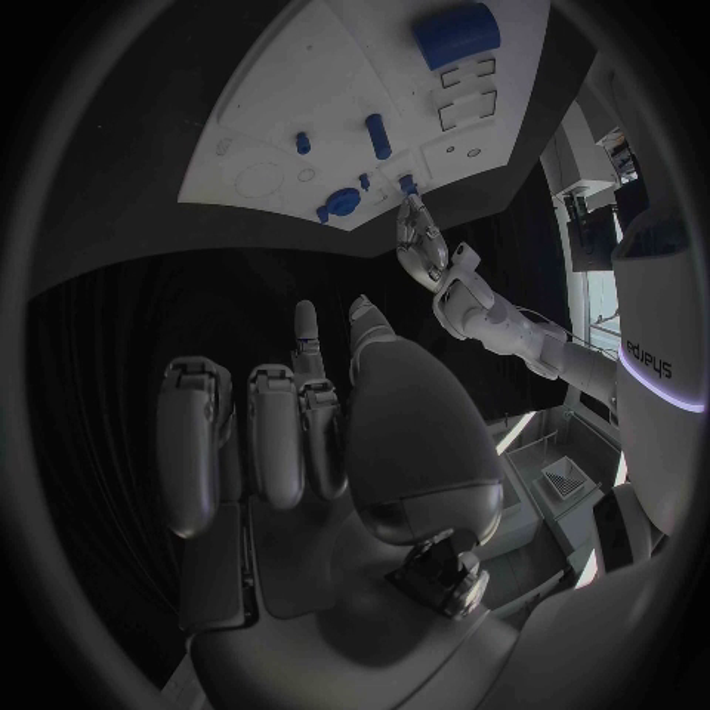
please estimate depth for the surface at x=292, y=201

Roughly 0.269 meters from the viewpoint.

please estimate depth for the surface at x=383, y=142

Roughly 0.145 meters from the viewpoint.

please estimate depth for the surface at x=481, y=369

Roughly 1.131 meters from the viewpoint.

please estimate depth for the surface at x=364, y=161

Roughly 0.226 meters from the viewpoint.

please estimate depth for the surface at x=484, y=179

Roughly 0.315 meters from the viewpoint.

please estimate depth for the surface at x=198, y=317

Roughly 0.555 meters from the viewpoint.

